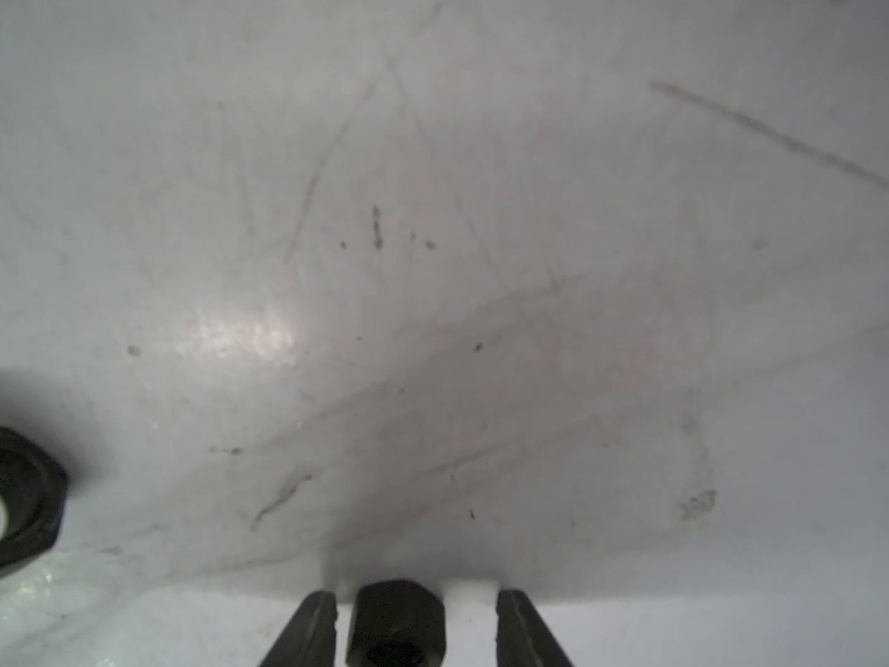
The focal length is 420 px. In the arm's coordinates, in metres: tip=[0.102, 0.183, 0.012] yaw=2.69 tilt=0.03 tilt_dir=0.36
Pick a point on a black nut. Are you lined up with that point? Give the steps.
Black nut: at (395, 639)
Spot straight below the gripper: (419, 614)
Gap right in the image ≈ -0.006 m
Gap up in the image ≈ -0.002 m
Image right, in the arm's axes = (cos(yaw), sin(yaw)) = (cos(2.69), sin(2.69)) = (-0.900, 0.436)
Image up, in the arm's axes = (-sin(yaw), cos(yaw)) = (-0.436, -0.900)
Move = gap right × image right + gap up × image up = -0.006 × (-0.900, 0.436) + (-0.002) × (-0.436, -0.900) = (0.006, -0.001) m
New position = tip + move = (0.102, 0.183) + (0.006, -0.001) = (0.108, 0.182) m
Distance to move = √(0.006² + (-0.001)²) = 0.006 m
Lined up (within 0.02 m)? 0.006 < 0.02, so yes
